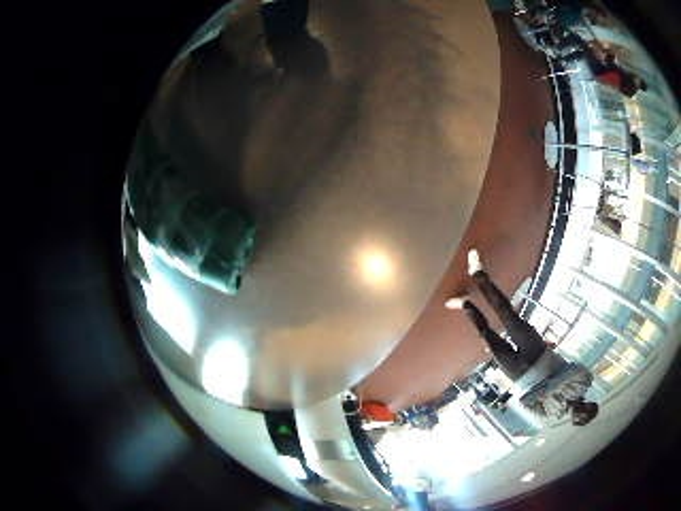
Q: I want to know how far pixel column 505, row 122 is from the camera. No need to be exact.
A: 104 centimetres, roughly.
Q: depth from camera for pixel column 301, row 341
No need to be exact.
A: I'd estimate 7 centimetres.
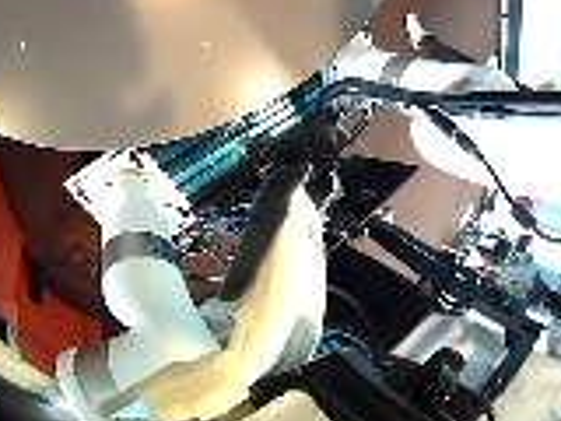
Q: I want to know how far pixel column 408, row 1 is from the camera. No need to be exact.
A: 111 centimetres, roughly.
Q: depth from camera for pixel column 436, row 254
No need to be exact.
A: I'd estimate 70 centimetres.
